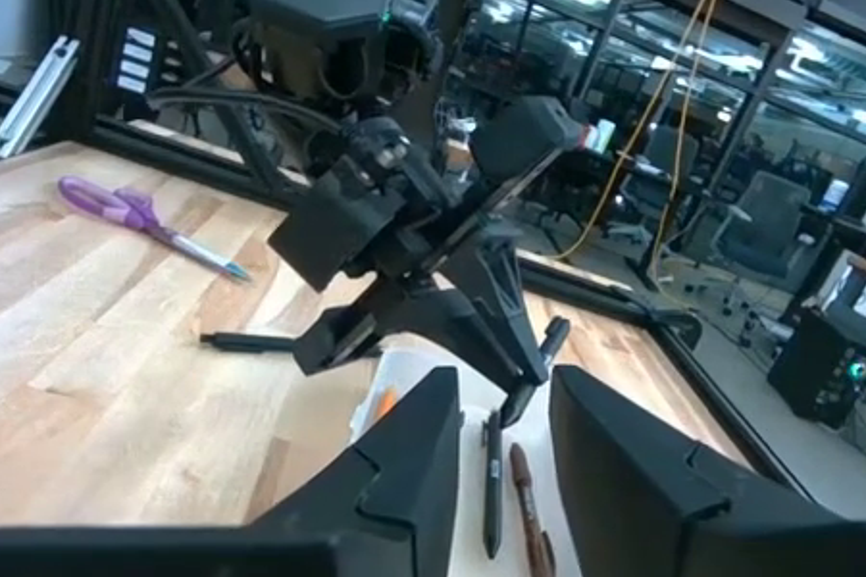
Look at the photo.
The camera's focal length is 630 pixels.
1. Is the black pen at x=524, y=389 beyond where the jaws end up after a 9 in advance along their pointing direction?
no
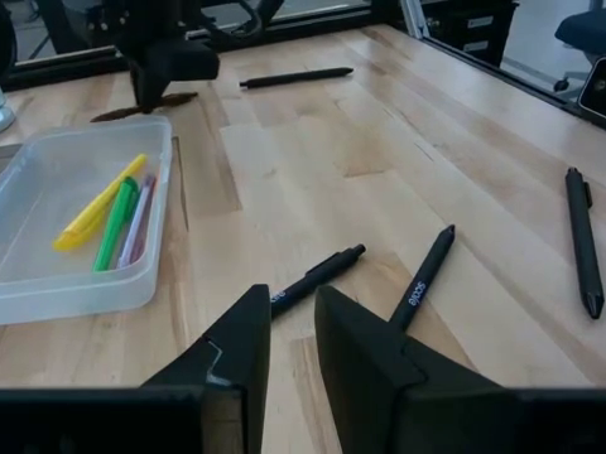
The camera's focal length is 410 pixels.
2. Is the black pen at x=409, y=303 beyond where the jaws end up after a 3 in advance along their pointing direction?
yes
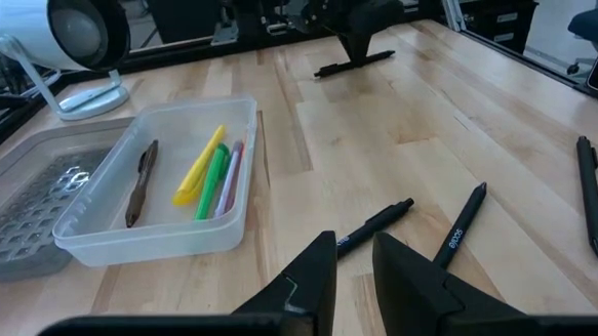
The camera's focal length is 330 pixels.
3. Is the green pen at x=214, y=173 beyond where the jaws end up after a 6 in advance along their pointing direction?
yes
